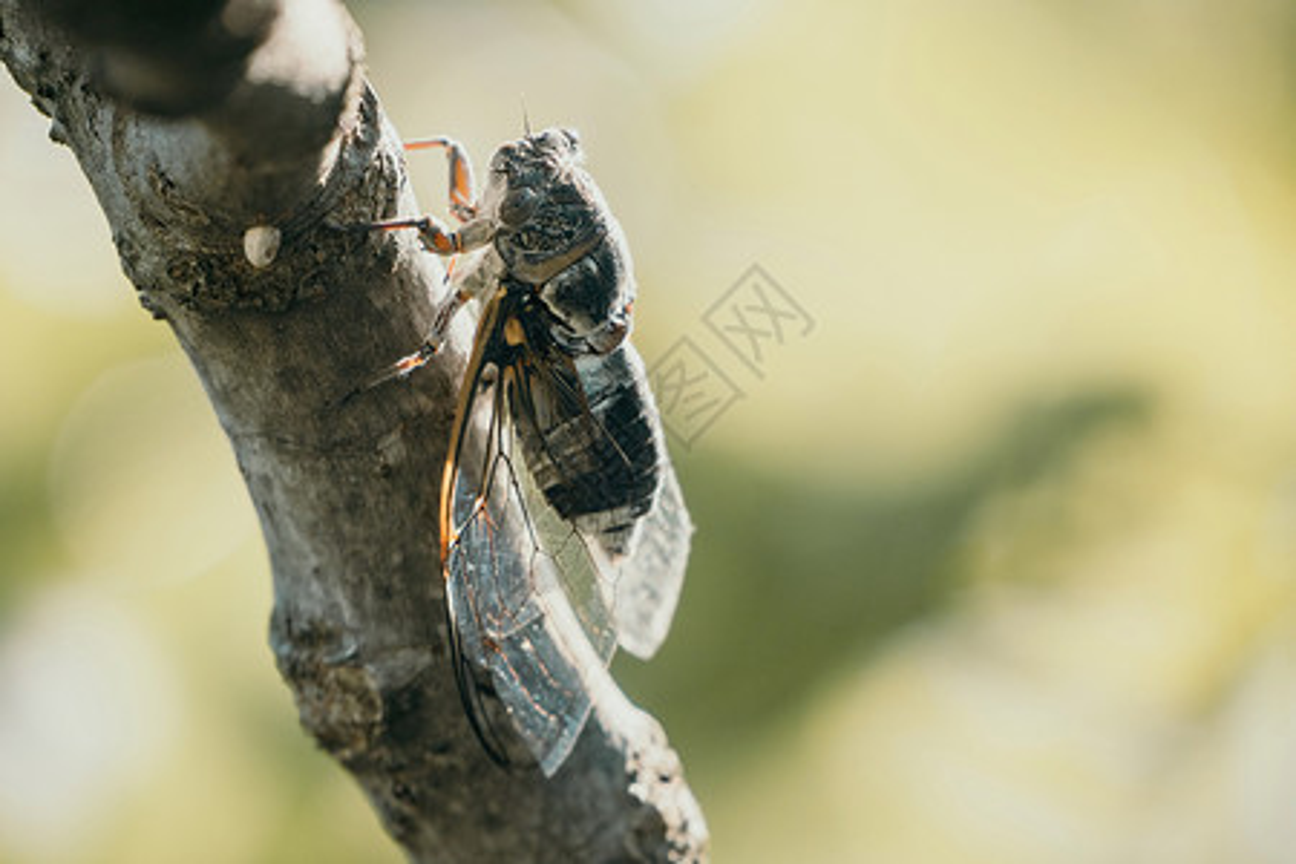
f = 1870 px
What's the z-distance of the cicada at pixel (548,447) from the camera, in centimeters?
12.7
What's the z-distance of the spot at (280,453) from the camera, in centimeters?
9.8
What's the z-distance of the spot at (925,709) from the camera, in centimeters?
15.8
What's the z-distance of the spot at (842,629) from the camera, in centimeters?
16.0
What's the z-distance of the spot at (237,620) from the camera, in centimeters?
16.1
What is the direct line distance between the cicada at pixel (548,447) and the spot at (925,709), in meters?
0.049
